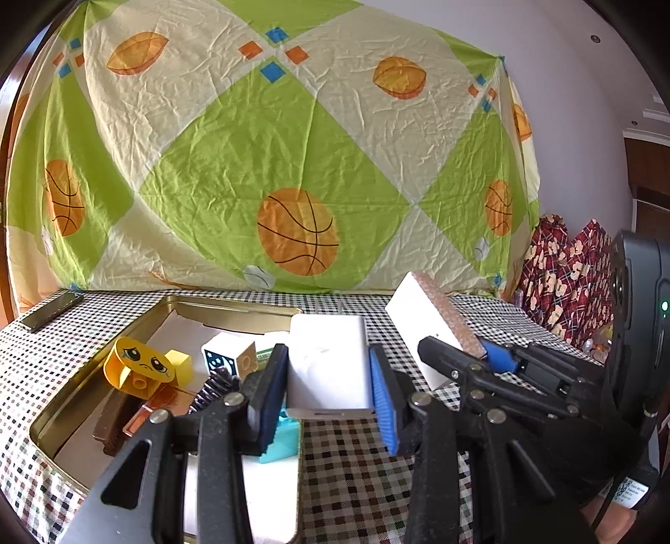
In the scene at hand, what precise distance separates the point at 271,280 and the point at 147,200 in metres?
0.287

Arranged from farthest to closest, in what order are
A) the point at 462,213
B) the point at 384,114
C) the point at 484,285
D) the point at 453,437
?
the point at 484,285 → the point at 462,213 → the point at 384,114 → the point at 453,437

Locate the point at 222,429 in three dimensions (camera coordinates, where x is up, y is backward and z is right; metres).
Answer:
(-0.040, -0.060, -0.030)

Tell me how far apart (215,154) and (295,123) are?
0.147 m

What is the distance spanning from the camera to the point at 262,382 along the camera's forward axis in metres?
0.085

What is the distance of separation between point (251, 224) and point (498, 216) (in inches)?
24.42

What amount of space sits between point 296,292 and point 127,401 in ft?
1.269

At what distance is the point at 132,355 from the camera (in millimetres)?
156

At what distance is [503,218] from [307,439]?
0.707m

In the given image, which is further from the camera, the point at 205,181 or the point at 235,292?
the point at 235,292

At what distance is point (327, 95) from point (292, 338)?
460mm

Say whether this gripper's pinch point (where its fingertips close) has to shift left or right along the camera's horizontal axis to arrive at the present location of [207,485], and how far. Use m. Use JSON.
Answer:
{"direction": "left", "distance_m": 0.027}

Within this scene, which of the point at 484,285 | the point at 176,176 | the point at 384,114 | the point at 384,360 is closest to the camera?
the point at 384,360

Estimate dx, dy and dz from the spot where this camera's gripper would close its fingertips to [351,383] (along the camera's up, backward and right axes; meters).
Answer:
(-0.005, 0.031, 0.010)

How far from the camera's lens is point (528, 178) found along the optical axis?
1.868 ft

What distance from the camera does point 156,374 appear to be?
0.167 meters

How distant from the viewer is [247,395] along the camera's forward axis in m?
0.078

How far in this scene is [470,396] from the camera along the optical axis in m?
0.090

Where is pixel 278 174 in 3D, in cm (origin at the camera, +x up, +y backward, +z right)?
(19.2, -40.4, -8.4)

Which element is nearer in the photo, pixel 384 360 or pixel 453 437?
pixel 453 437

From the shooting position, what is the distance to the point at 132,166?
0.320 metres

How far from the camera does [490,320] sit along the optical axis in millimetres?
483

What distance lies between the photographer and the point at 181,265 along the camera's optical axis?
429 millimetres

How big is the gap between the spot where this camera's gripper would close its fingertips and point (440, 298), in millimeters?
88

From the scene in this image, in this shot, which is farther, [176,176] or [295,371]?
[176,176]

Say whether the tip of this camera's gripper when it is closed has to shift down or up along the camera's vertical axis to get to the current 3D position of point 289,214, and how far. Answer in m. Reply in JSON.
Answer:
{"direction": "up", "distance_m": 0.160}

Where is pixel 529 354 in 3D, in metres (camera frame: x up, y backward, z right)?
(-0.044, -0.124, 0.131)
